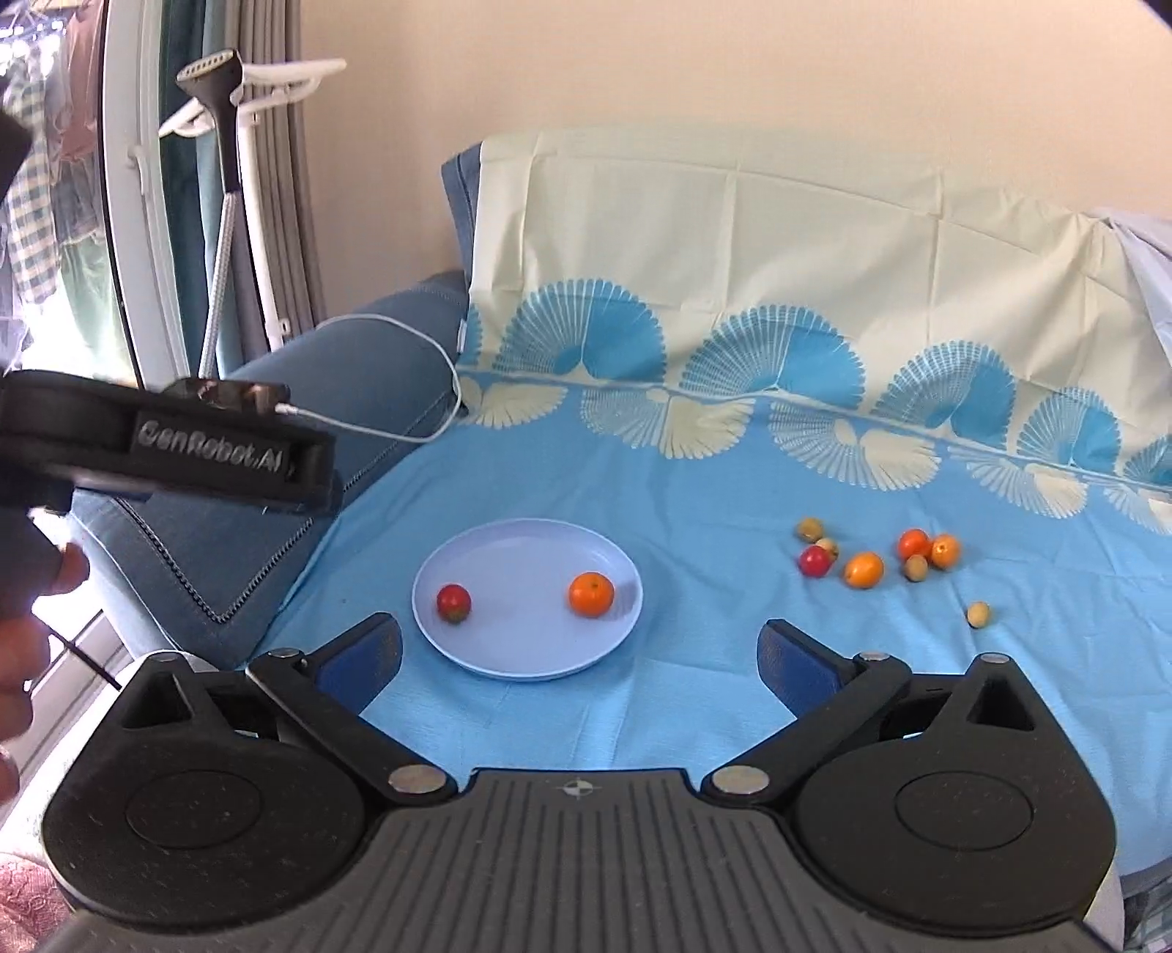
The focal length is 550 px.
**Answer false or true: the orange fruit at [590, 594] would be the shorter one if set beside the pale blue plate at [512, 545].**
true

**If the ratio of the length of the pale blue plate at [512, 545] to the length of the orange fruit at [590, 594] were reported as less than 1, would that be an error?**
yes

